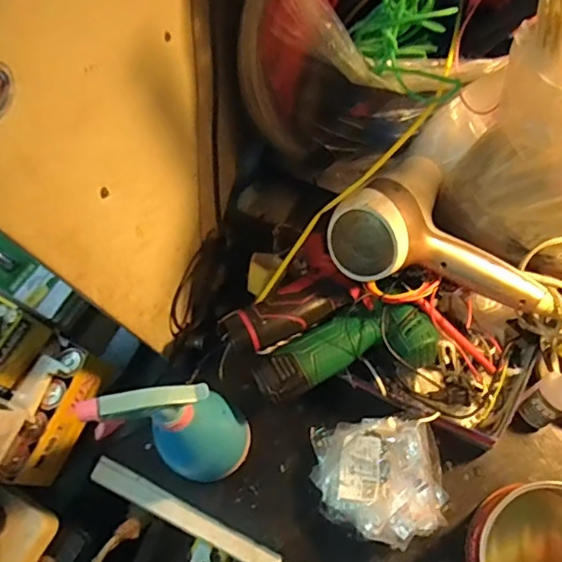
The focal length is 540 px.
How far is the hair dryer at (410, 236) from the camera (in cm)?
52.0
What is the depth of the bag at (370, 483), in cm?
52.8
